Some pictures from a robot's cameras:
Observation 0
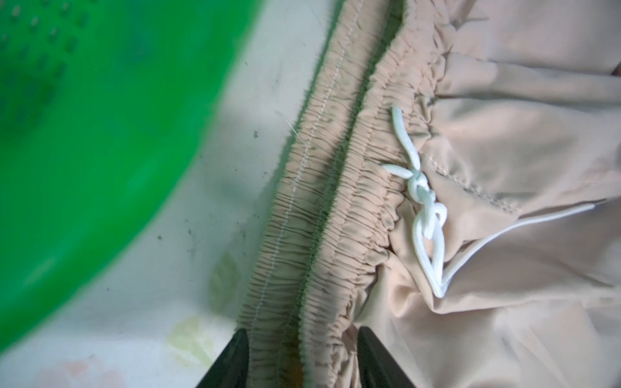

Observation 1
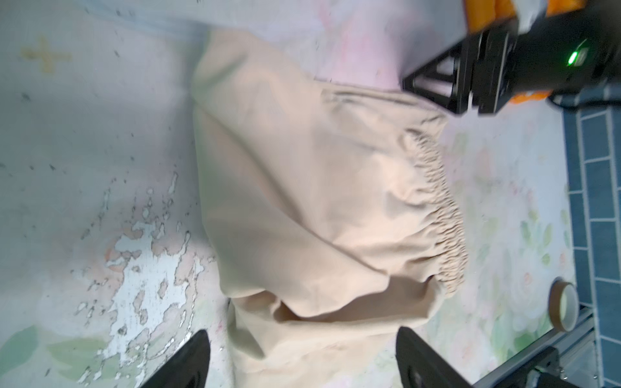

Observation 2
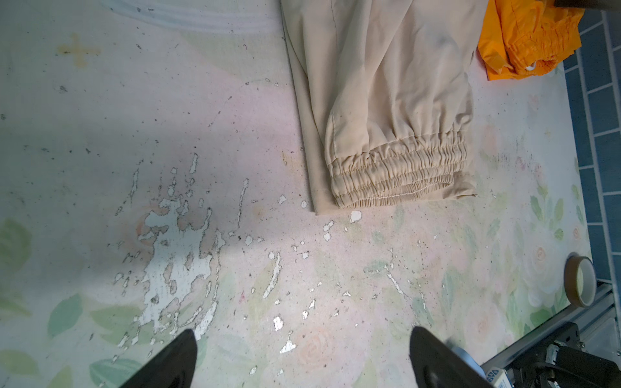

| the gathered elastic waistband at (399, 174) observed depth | 20.8 cm |
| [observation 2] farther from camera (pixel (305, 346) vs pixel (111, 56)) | Pixel (305, 346) |
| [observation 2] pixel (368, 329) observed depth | 24.4 cm |
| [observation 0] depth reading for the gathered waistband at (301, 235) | 12.1 cm |
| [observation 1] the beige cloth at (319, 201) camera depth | 17.3 cm |
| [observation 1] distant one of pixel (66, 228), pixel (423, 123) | Pixel (423, 123) |
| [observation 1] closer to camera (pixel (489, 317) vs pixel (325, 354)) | Pixel (325, 354) |
